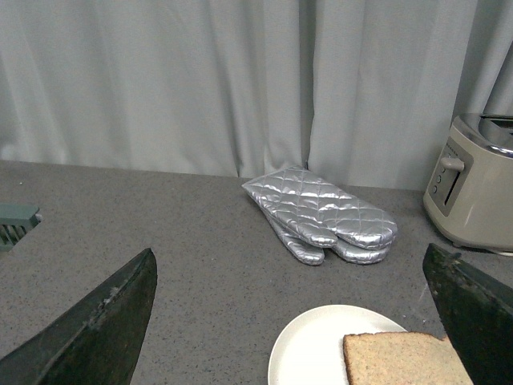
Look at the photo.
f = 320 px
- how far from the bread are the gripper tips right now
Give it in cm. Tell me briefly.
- From the fingertips, the distance to the bread comes to 33.0 cm.
